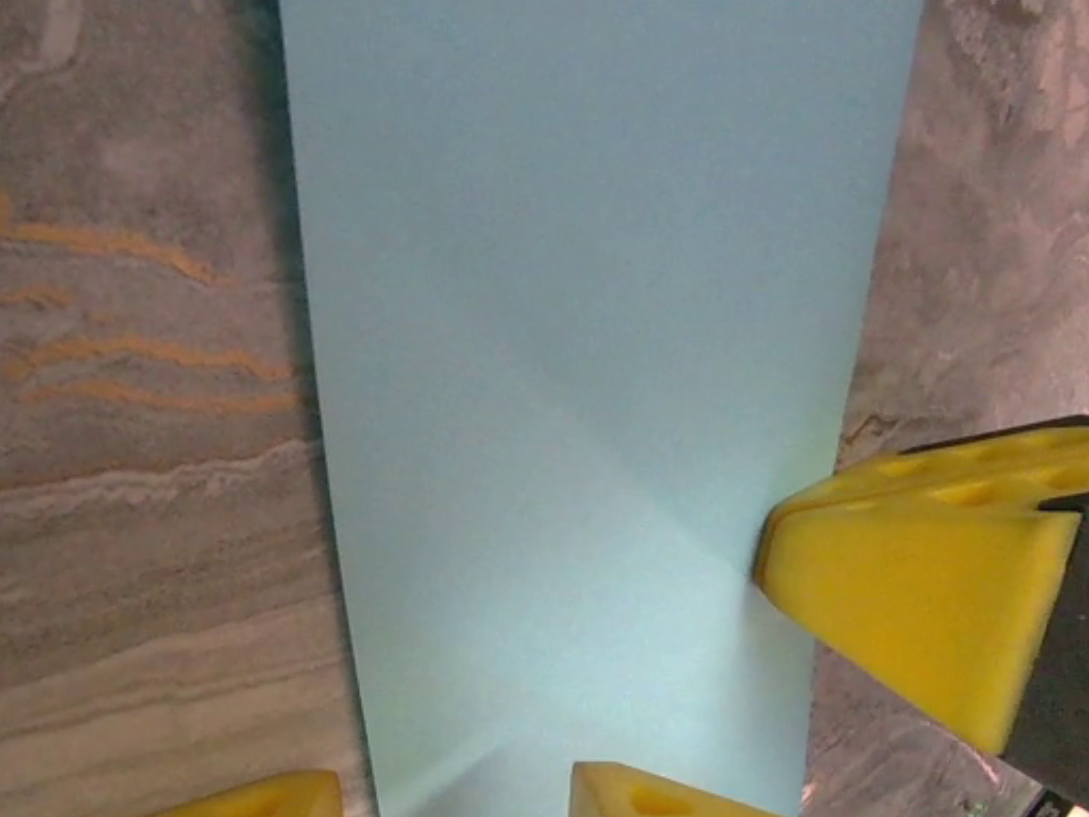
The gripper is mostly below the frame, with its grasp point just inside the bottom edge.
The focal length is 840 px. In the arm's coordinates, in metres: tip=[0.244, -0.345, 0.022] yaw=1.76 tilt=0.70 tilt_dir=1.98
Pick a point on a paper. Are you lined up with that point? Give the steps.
Paper: at (590, 207)
Where the gripper would land, going straight down: (403, 774)
Gap right in the image ≈ 0.025 m
Gap up in the image ≈ 0.065 m
Image right, in the arm's axes = (cos(yaw), sin(yaw)) = (cos(1.76), sin(1.76)) = (-0.188, 0.982)
Image up, in the arm's axes = (-sin(yaw), cos(yaw)) = (-0.982, -0.188)
Move = gap right × image right + gap up × image up = 0.025 × (-0.188, 0.982) + 0.065 × (-0.982, -0.188) = (-0.069, 0.012) m
Goal = tip + move = (0.244, -0.345) + (-0.069, 0.012) = (0.175, -0.333) m
Distance to move = √((-0.069)² + 0.012²) = 0.070 m
Lined up (within 0.02 m)? 0.070 ≥ 0.02, so no
